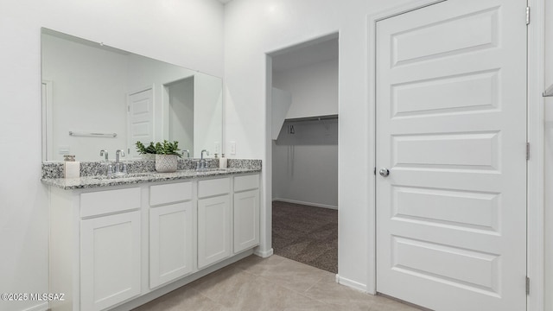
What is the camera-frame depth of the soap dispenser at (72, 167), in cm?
185.6
